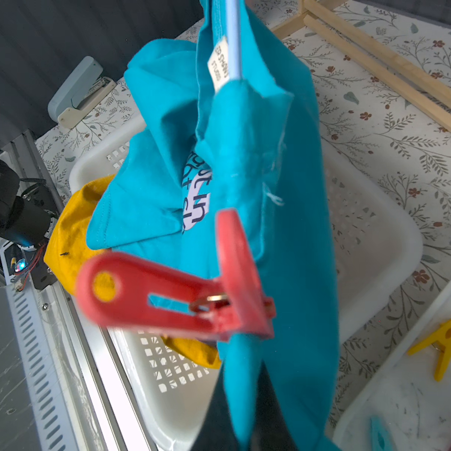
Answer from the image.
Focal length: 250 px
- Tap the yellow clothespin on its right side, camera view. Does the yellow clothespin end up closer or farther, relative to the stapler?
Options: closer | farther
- closer
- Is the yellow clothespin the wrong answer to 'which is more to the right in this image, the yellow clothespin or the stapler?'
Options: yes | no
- no
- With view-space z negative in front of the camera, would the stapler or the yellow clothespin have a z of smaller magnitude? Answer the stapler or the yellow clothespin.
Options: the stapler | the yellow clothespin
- the yellow clothespin
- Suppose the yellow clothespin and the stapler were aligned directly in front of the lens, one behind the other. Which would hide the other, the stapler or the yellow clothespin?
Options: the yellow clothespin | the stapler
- the yellow clothespin
